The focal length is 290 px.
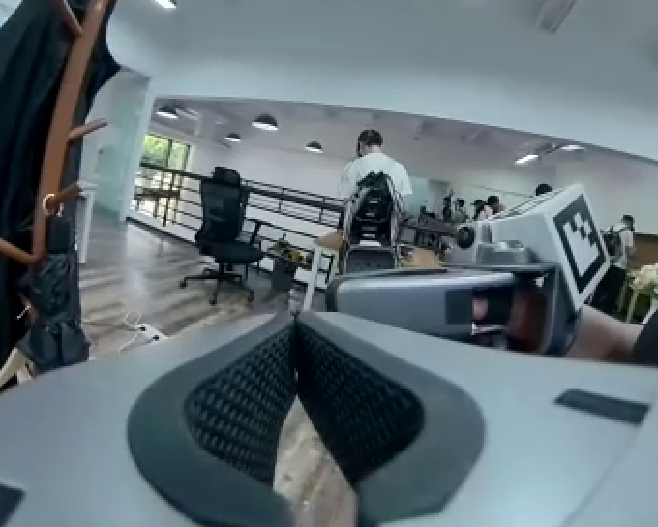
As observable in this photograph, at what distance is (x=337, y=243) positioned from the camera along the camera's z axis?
2395 millimetres

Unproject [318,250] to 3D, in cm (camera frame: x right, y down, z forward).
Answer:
(-7.9, -9.2, 224.9)

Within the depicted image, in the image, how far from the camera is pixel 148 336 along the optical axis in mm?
1699

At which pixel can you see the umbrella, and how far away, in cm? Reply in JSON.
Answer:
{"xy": [55, 303], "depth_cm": 34.9}

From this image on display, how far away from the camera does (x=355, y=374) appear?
85 millimetres

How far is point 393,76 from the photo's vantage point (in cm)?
273.3

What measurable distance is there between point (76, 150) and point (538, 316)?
63.6 centimetres

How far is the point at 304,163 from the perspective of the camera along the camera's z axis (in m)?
4.429

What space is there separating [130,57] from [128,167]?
1.703m

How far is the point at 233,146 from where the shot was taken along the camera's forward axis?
4.535m

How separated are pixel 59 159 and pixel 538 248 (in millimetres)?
590

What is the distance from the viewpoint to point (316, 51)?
2.809 m

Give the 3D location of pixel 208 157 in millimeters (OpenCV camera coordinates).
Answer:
(-2067, -1732, 4466)

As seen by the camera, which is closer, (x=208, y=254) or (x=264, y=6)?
(x=208, y=254)

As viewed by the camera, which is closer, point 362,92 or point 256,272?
point 362,92

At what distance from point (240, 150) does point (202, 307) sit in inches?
127.47

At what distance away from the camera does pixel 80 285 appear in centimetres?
187.4

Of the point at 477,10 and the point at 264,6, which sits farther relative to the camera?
the point at 264,6
